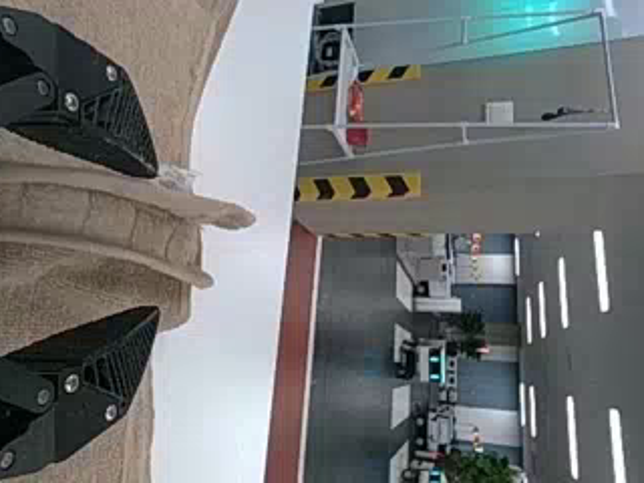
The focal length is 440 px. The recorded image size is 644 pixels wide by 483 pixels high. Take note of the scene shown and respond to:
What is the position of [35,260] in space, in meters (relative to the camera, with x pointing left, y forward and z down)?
(0.135, 0.202, 0.009)

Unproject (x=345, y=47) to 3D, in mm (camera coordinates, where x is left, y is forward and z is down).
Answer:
(-108, 2056, -918)

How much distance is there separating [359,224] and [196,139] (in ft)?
7.870

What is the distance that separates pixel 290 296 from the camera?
9.119ft

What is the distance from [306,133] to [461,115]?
30.93 inches

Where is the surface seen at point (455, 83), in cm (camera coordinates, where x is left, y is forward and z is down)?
(-67.1, 219.8, -79.5)

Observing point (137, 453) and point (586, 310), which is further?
point (586, 310)

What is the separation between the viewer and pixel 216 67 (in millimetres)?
375

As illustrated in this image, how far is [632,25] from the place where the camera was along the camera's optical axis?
80.80 inches

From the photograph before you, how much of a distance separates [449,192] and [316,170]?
676 millimetres

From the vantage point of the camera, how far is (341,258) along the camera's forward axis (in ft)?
12.508

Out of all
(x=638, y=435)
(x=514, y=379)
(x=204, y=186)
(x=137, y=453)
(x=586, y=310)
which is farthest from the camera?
(x=514, y=379)

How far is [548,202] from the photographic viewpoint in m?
2.160

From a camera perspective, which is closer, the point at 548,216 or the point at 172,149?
the point at 172,149

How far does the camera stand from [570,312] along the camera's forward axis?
741.5cm

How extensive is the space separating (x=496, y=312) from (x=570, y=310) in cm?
464.5

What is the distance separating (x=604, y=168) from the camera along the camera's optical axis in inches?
73.39

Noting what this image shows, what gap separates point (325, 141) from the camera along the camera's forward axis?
226.1 cm

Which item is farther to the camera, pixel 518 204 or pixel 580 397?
pixel 580 397

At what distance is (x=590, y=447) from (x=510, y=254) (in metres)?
6.614

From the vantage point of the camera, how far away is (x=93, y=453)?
0.237m

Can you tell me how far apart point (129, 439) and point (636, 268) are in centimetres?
552.9

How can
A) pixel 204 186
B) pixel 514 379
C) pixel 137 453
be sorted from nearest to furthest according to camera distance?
pixel 137 453
pixel 204 186
pixel 514 379
